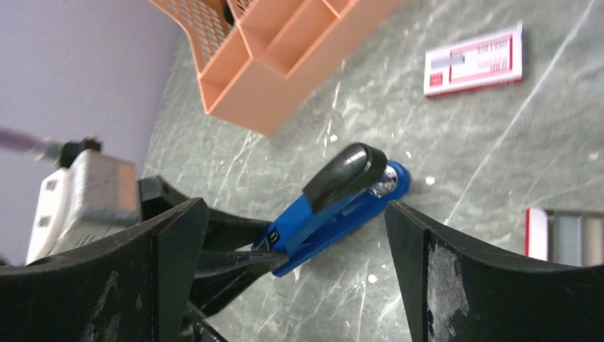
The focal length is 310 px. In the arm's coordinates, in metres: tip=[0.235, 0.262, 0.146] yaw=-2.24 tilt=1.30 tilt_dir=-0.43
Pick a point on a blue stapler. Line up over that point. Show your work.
Blue stapler: pixel (361, 181)
Going straight down, the gripper lands at: (412, 236)
Error right in the image ≈ -0.008 m
Error up in the image ≈ 0.033 m
Image right, in the arm's axes = (cos(yaw), sin(yaw)) = (cos(-2.24), sin(-2.24)) = (-0.620, -0.784)
Image up, in the arm's axes = (-sin(yaw), cos(yaw)) = (0.784, -0.620)
Move = error right × image right + error up × image up = -0.008 × (-0.620, -0.784) + 0.033 × (0.784, -0.620) = (0.031, -0.014) m
Target = tip + move = (0.235, 0.262) + (0.031, -0.014) = (0.266, 0.248) m
Length of the move = √(0.031² + (-0.014)²) = 0.034 m
Lined up before moving (within 0.02 m)? 0.034 ≥ 0.02, so no
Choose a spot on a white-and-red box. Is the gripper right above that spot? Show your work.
White-and-red box: pixel (472, 64)
Going straight down, the gripper lands at: (412, 236)
Error right in the image ≈ 0.068 m
Error up in the image ≈ 0.120 m
Image right, in the arm's axes = (cos(yaw), sin(yaw)) = (cos(-2.24), sin(-2.24)) = (-0.620, -0.784)
Image up, in the arm's axes = (-sin(yaw), cos(yaw)) = (0.784, -0.620)
Move = error right × image right + error up × image up = 0.068 × (-0.620, -0.784) + 0.120 × (0.784, -0.620) = (0.052, -0.128) m
Target = tip + move = (0.235, 0.262) + (0.052, -0.128) = (0.287, 0.134) m
Length of the move = √(0.052² + (-0.128)²) = 0.138 m
Lined up (within 0.02 m)? 0.138 ≥ 0.02, so no
